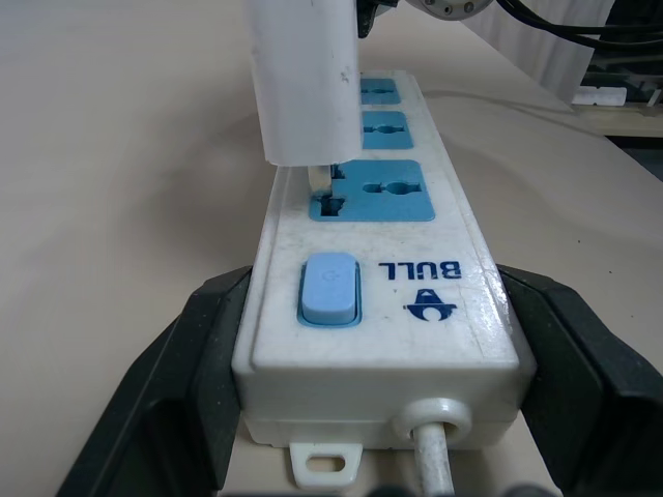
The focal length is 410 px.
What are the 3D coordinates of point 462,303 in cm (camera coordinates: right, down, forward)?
(2.7, 1.1, 8.5)

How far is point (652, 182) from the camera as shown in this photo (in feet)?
0.630

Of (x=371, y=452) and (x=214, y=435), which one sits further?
(x=371, y=452)

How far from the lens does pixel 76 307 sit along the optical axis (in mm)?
120

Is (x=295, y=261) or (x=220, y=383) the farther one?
(x=295, y=261)

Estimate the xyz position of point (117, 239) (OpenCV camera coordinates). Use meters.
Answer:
(-0.076, -0.004, 0.144)

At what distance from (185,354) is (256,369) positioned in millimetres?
14

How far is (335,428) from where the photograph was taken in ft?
0.288

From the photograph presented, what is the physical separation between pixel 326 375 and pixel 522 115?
234 millimetres

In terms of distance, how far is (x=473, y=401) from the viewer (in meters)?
0.080

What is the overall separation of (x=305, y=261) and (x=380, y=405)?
35 mm

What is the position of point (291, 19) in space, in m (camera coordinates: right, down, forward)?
(-0.007, -0.040, 0.070)

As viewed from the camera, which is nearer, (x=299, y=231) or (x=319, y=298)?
(x=319, y=298)

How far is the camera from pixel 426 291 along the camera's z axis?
8.8 centimetres

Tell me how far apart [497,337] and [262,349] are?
45 millimetres

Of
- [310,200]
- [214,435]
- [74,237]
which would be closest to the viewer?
[214,435]

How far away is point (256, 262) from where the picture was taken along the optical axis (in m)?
0.096

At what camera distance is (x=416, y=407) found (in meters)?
0.080

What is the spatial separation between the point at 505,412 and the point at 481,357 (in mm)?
16

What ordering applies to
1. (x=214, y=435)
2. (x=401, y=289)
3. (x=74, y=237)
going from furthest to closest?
(x=74, y=237) > (x=401, y=289) > (x=214, y=435)

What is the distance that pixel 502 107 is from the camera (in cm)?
25.7

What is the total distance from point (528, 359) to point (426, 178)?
2.54 inches

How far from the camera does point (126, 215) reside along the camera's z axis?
155 millimetres
